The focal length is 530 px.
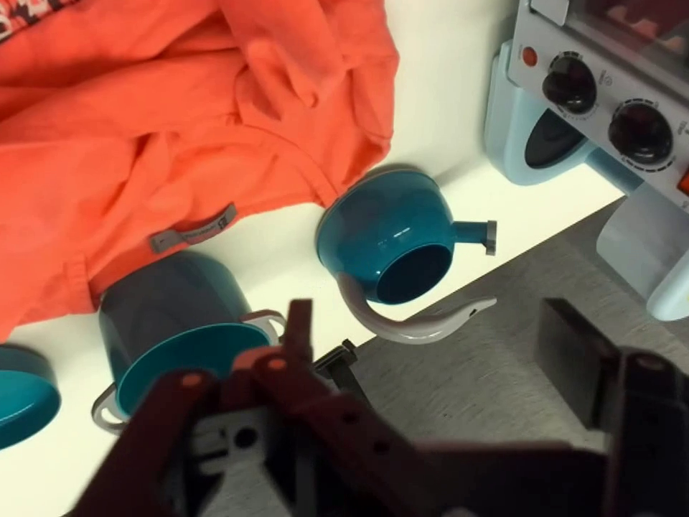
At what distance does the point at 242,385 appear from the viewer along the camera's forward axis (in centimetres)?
11.9

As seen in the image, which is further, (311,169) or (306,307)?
(311,169)

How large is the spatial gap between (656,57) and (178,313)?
31.8cm

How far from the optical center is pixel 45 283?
340mm

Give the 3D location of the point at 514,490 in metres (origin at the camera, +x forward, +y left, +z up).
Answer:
(0.087, -0.028, -0.038)

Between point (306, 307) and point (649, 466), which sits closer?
point (649, 466)

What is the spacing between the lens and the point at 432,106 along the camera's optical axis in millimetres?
422

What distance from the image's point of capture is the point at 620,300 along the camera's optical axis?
34.36 inches

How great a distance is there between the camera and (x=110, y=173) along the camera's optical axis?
297 mm

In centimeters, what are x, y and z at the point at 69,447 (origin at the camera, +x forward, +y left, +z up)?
(52.1, 27.8, -19.1)

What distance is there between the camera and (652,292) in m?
0.36

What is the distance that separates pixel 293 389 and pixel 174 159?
9.96 inches

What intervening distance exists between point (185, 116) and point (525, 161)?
0.29 meters

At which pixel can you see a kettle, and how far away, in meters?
(393, 216), 0.418 meters

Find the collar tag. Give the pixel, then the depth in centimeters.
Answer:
(196, 235), 37.8 centimeters

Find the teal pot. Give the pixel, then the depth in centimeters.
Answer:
(166, 302), 35.9 centimeters

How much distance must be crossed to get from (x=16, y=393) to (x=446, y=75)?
0.42m

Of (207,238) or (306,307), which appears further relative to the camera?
(207,238)

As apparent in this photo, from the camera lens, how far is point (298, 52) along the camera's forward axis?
0.26m

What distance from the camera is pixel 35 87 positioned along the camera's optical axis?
0.26 meters
